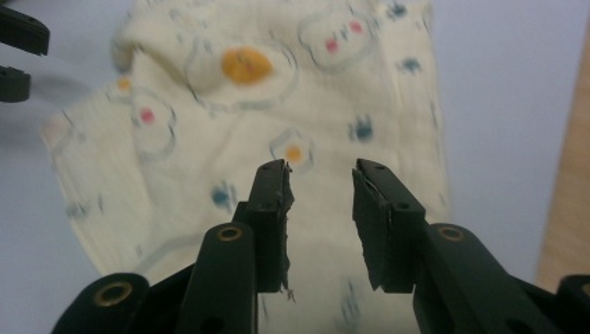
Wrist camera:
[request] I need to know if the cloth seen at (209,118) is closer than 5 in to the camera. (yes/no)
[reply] No
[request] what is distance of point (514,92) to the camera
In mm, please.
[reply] 201
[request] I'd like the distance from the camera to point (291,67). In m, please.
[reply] 0.228
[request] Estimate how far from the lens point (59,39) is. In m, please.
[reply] 0.271
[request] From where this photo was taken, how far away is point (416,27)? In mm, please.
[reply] 239
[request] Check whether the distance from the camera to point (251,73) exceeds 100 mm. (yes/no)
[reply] Yes
